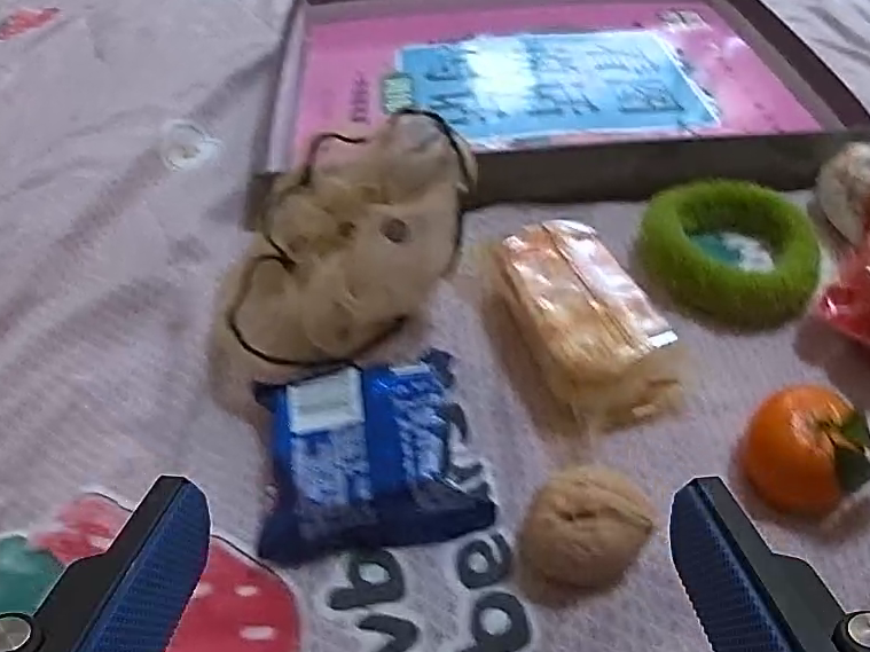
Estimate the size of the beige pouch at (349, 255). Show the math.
True size ≈ 9.8 cm
Edge pixels: (302, 365), (410, 113)
Size in pixels = √((410 - 302)² + (365 - 113)²) = 274 px
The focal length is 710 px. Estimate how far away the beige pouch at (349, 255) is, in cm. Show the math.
Depth = focal length · true size / size in pixels = 710 · 9.8 / 274 = 25.4 cm
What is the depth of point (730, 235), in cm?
28.2
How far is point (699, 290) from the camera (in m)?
0.242
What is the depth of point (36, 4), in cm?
54.3
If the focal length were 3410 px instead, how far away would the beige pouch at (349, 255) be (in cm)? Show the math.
Depth = focal length · true size / size in pixels = 3410 · 9.8 / 274 = 122.0 cm
